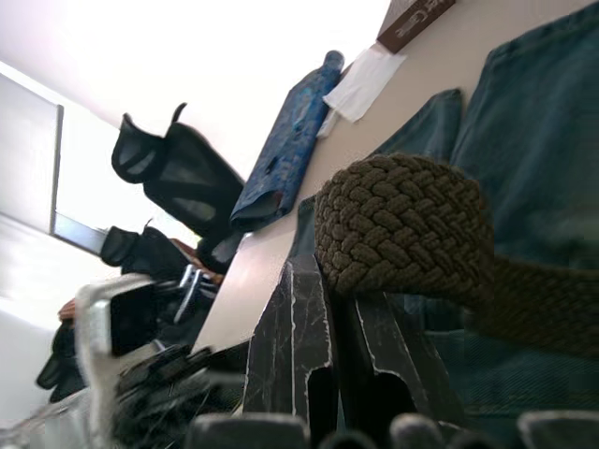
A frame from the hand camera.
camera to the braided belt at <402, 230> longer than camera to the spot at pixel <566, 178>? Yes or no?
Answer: no
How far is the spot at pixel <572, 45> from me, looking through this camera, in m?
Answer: About 0.241 meters.
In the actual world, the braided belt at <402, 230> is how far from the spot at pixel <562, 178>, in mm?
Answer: They're about 173 millimeters apart.
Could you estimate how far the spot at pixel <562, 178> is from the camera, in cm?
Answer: 19.5 centimeters or so.
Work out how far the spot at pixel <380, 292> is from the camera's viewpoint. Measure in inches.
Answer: Approximately 2.9 inches.
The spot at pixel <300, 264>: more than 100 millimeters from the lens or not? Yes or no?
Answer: no
